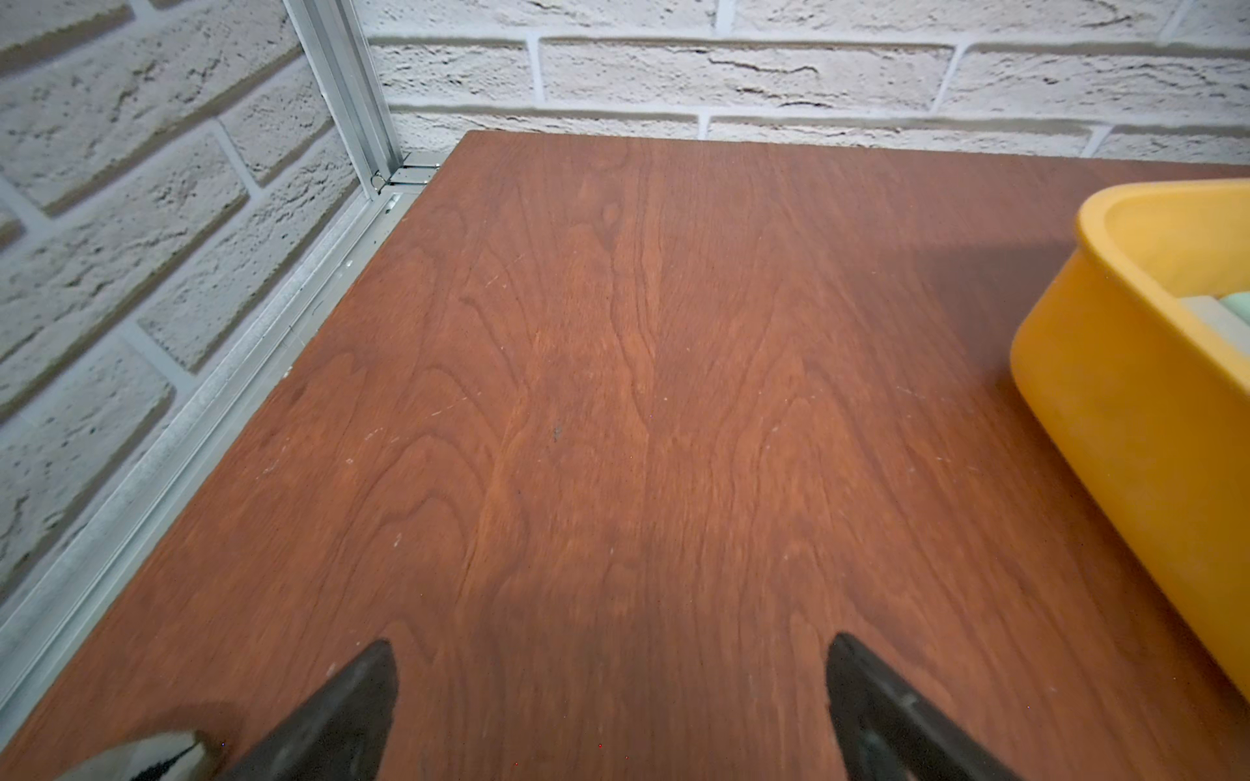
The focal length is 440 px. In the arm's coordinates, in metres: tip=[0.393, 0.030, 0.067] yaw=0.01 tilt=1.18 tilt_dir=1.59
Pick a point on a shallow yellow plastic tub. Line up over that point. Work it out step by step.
Shallow yellow plastic tub: pixel (1135, 386)
Where the gripper would land: (623, 690)
Error right in the picture ≈ 0.173 m
Error up in the picture ≈ 0.074 m
Picture right, in the arm's axes = (cos(yaw), sin(yaw)) = (cos(0.01), sin(0.01)) = (1.000, 0.010)
Picture up, in the arm's axes = (-sin(yaw), cos(yaw)) = (-0.010, 1.000)
Move = error right · picture right + error up · picture up = 0.173 · (1.000, 0.010) + 0.074 · (-0.010, 1.000) = (0.172, 0.076) m
Target = tip + move = (0.393, 0.030) + (0.172, 0.076) = (0.565, 0.106) m
Distance to move = √(0.172² + 0.076²) = 0.188 m
Already lined up (within 0.02 m)? 0.188 ≥ 0.02, so no
